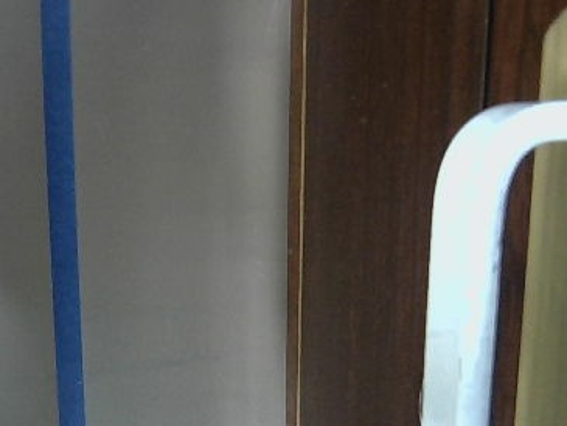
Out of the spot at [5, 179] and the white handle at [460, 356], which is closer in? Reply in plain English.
The white handle at [460, 356] is closer.

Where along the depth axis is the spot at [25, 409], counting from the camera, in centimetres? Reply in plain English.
Its depth is about 26.0 cm.

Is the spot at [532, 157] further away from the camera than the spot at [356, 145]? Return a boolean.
false

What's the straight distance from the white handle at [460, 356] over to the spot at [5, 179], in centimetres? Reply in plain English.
17.6 cm

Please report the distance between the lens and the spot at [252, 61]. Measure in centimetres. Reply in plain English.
Depth: 28.1 cm.

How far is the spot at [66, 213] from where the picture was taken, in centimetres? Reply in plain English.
25.9 cm, roughly.

